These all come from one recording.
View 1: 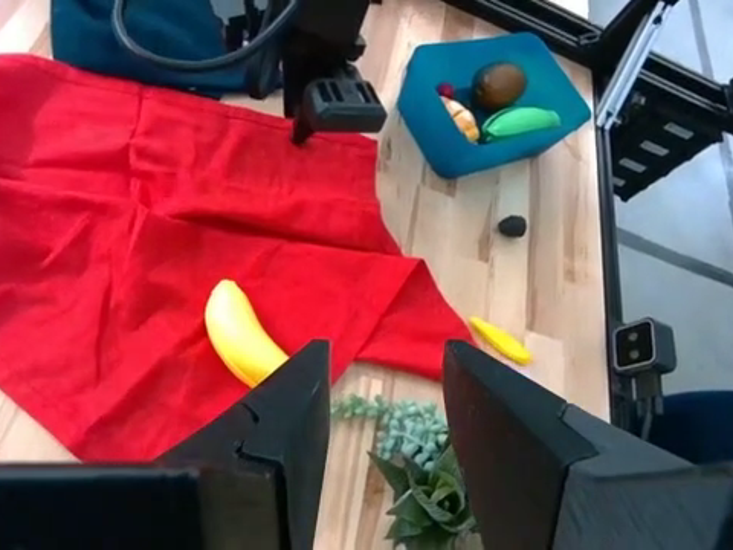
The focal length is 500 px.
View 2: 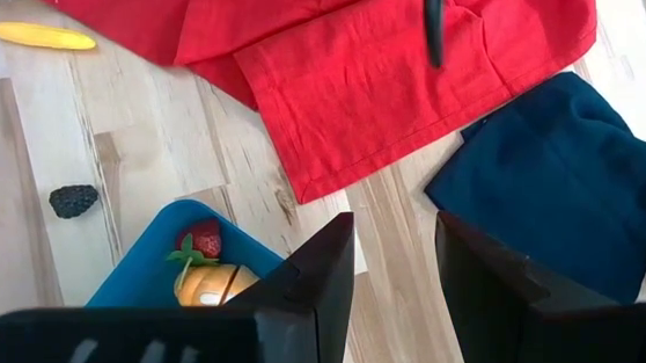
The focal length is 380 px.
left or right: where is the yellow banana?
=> left
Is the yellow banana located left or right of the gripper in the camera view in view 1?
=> right
